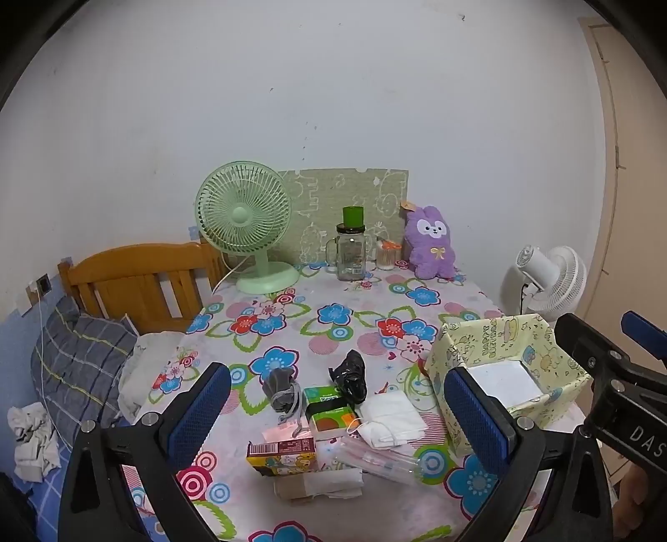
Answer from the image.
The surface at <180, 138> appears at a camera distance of 56.7 cm.
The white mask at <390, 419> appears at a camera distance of 26.8 cm.
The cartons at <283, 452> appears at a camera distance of 21.8 cm.
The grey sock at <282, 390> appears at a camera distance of 30.9 cm.
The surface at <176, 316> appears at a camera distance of 83.7 cm.
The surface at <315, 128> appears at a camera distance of 60.4 cm.
